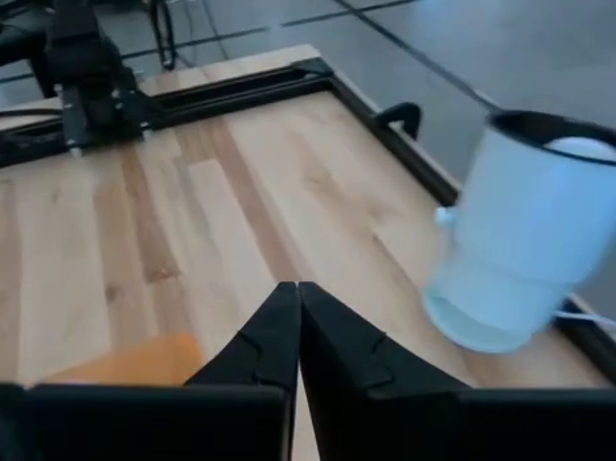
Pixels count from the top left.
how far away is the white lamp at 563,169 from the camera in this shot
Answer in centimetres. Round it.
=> 27 centimetres
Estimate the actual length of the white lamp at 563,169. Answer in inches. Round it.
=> 8 inches
